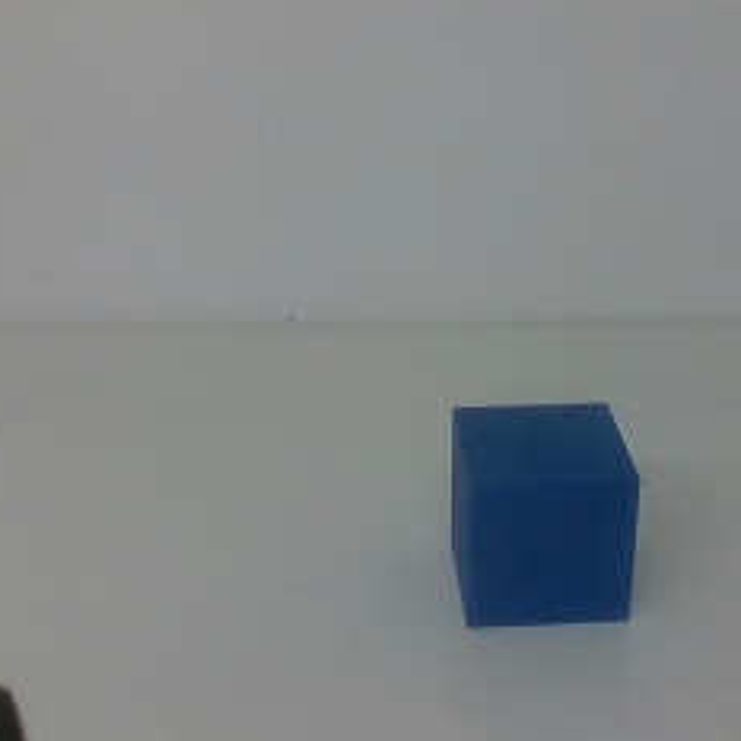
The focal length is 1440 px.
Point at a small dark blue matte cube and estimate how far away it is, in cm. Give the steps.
Position in the image: (545, 478)
Edges: (545, 405), (545, 621)
Span in the image = 621 - 405 = 216 px
Physical span ~ 6.7 cm
Depth = focal length * physical span / span in the image = 1440 * 6.7 / 216 = 44.7 cm
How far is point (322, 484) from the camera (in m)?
0.52
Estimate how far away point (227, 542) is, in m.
0.48
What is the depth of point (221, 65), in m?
0.60
